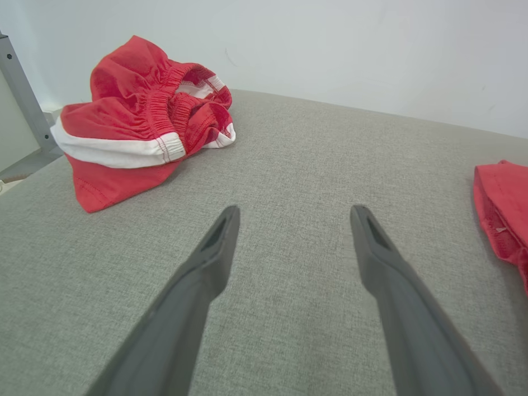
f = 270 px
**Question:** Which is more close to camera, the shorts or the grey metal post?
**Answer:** The shorts

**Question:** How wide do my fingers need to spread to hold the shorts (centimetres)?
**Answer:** 11.7 cm

